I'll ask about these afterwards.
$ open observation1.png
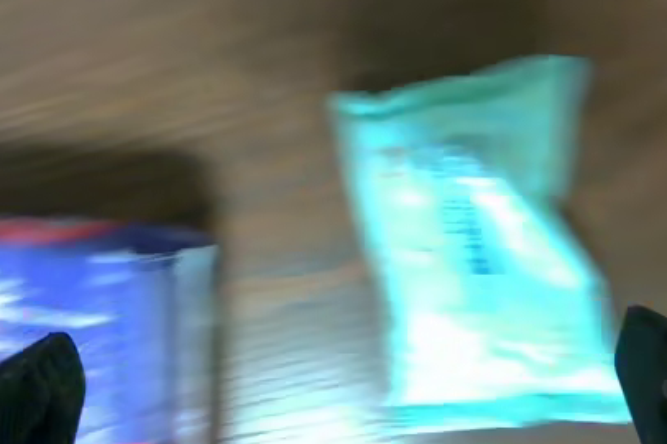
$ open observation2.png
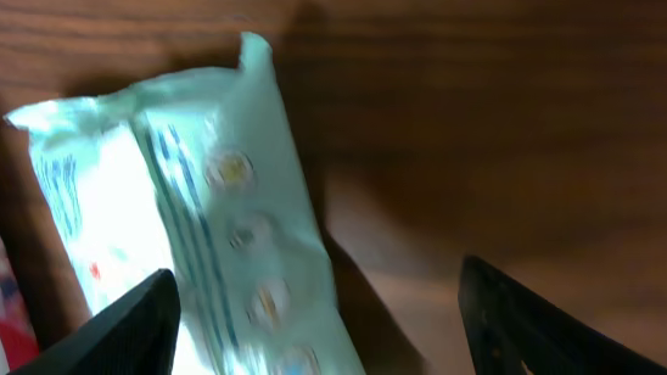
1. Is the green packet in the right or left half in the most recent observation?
Left
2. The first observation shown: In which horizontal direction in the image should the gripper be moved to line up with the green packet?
Right
